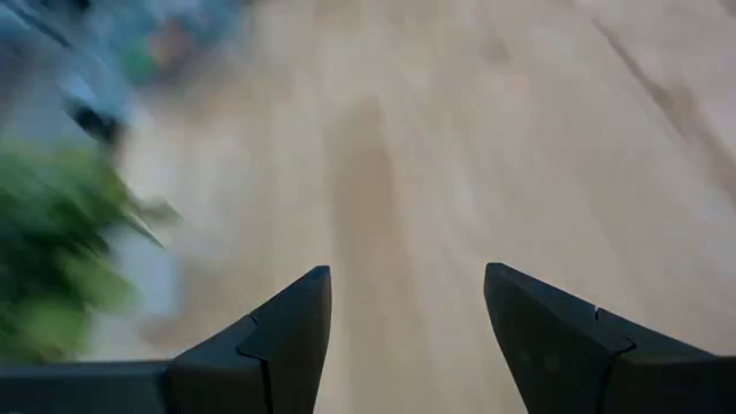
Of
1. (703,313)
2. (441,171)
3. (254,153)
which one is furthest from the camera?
(254,153)

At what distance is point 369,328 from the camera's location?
7.86 inches

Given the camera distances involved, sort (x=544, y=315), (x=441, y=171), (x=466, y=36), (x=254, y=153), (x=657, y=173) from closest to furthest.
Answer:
(x=544, y=315) → (x=657, y=173) → (x=441, y=171) → (x=466, y=36) → (x=254, y=153)

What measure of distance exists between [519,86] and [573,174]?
67mm

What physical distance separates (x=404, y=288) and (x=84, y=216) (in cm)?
18.6

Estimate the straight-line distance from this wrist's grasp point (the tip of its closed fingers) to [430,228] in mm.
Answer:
101

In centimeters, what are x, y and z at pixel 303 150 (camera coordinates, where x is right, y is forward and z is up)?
(-5.2, 28.8, 4.7)

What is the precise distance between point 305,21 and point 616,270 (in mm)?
347

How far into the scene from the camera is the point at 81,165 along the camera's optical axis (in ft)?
0.747

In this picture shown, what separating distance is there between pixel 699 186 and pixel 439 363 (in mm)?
136

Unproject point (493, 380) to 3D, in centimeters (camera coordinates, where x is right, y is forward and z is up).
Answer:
(5.4, 16.2, -7.4)

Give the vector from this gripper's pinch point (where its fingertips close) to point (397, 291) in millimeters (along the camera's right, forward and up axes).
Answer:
(4, 91, -24)

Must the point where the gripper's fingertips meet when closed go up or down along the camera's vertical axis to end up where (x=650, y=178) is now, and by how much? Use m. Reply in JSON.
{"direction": "up", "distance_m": 0.034}

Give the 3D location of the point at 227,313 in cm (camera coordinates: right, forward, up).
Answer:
(-9.9, 25.4, -7.0)

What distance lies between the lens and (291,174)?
11.13 inches

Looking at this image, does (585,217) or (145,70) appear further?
(145,70)

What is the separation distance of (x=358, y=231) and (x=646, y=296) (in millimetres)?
146

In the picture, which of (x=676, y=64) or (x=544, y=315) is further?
(x=676, y=64)

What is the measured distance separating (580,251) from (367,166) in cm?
13.6

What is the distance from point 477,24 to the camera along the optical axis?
0.840 ft

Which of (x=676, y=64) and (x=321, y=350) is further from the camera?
(x=676, y=64)

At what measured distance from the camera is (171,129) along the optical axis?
409mm

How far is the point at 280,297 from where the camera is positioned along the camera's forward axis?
83 mm

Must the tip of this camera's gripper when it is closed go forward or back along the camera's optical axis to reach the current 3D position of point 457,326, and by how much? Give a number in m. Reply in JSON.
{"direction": "forward", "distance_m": 0.069}

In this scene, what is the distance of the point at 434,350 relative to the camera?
179mm

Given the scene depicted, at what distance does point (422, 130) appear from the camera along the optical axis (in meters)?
0.240

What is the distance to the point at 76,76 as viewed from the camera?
413mm
